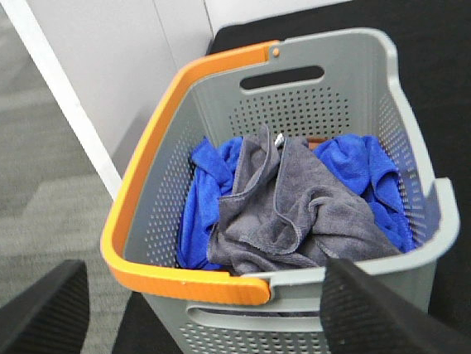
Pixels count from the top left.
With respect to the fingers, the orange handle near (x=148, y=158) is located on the left.
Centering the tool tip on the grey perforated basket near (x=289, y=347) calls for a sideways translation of 7.1 cm right.
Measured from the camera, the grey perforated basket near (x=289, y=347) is 33.2 cm away.
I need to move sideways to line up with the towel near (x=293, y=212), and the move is 9.1 cm right.
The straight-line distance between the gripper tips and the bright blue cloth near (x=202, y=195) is 38.1 cm.
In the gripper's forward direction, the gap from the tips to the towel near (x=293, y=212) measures 25.9 cm.
